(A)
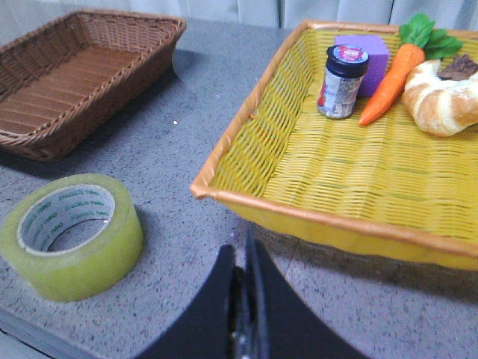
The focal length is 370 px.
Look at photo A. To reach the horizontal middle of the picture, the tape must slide right.
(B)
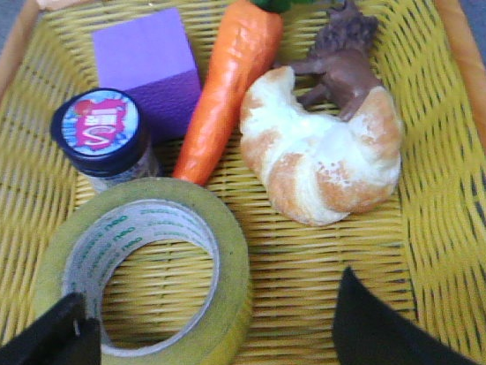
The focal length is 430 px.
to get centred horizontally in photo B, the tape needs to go right.
